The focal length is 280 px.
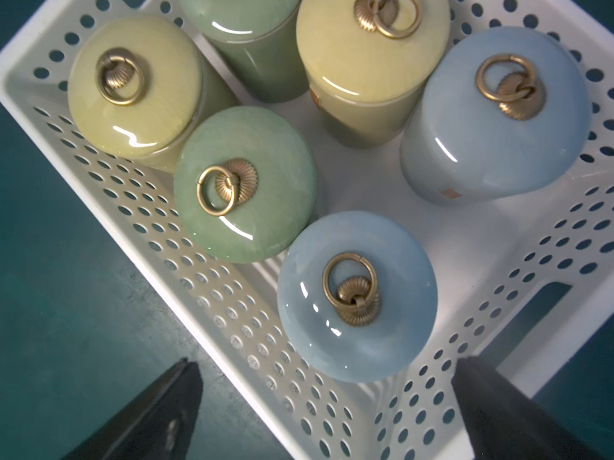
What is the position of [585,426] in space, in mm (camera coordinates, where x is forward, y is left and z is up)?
(194, -206, -136)

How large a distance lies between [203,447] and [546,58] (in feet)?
1.111

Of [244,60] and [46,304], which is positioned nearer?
[244,60]

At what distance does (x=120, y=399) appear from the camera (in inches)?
9.97

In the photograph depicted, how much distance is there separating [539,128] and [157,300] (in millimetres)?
288

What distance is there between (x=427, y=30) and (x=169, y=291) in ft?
0.599

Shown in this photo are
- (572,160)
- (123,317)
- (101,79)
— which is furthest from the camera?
(123,317)

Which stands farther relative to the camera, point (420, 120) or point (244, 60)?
point (244, 60)

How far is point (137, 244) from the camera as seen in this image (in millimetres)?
162

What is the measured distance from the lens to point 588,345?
19.5cm

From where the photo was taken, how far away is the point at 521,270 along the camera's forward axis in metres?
0.193

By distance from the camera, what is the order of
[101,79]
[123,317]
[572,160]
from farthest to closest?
[123,317] > [101,79] > [572,160]

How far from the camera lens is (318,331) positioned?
134mm

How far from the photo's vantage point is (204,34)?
6.41 inches

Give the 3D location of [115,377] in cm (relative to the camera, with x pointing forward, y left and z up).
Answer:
(25.5, 16.7, -12.1)

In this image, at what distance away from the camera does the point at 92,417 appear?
0.256 meters

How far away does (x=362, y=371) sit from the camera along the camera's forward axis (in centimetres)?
13.5

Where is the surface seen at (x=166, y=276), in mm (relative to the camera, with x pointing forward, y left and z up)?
(160, 78, -24)

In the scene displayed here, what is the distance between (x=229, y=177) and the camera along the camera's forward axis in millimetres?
134

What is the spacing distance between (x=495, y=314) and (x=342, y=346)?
5.16 inches

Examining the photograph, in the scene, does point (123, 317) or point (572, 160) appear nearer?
point (572, 160)

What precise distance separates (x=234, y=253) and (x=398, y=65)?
12.3cm

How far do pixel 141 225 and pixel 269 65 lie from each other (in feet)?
0.410
